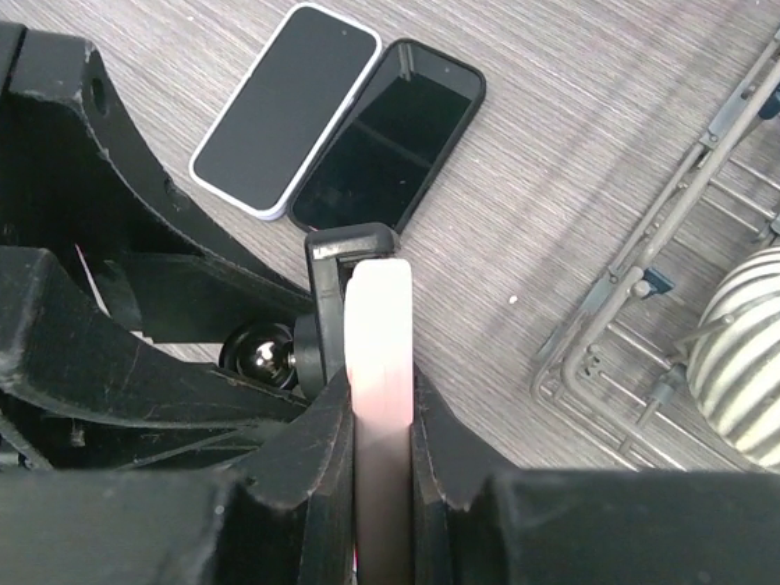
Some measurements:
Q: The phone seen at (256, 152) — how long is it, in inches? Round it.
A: About 6 inches.
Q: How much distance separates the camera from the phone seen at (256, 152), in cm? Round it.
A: About 36 centimetres.
